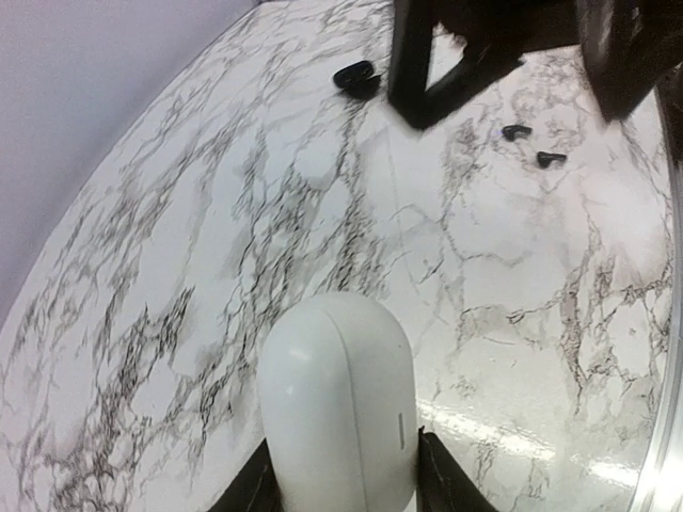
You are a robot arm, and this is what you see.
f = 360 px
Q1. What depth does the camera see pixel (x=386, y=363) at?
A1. 7.3 centimeters

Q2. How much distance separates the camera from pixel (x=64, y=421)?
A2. 26.5 centimeters

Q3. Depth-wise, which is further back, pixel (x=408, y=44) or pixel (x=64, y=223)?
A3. Pixel (x=64, y=223)

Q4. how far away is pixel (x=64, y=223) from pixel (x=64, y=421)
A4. 28.7 centimeters

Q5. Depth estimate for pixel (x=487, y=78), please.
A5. 11.2 centimeters

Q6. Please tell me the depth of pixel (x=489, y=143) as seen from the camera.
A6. 30.3 centimeters

